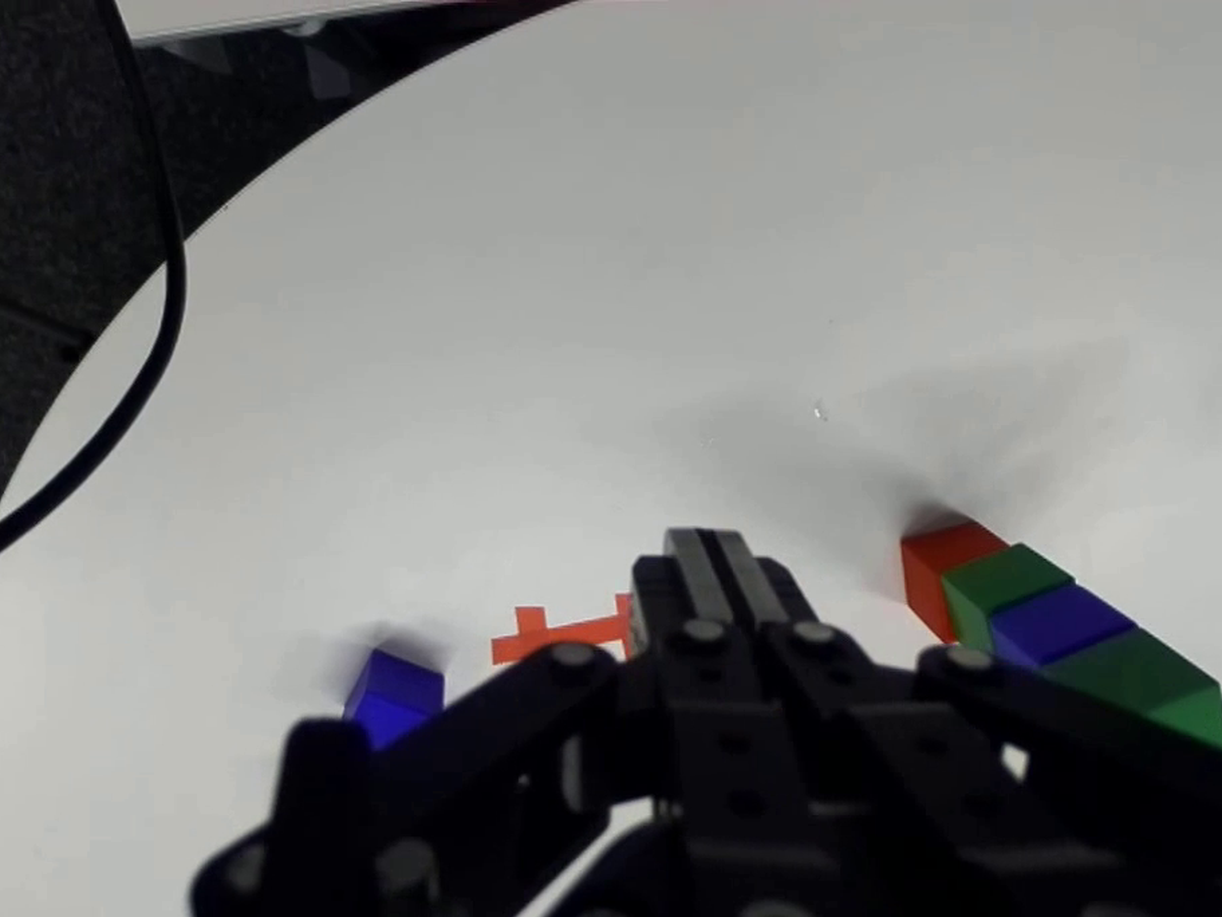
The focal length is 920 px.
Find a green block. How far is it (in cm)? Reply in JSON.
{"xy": [1013, 574], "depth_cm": 49.6}
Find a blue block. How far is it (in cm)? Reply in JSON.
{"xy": [1055, 625], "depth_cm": 45.2}
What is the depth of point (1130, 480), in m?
0.574
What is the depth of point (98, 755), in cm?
59.4
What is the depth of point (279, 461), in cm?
53.5
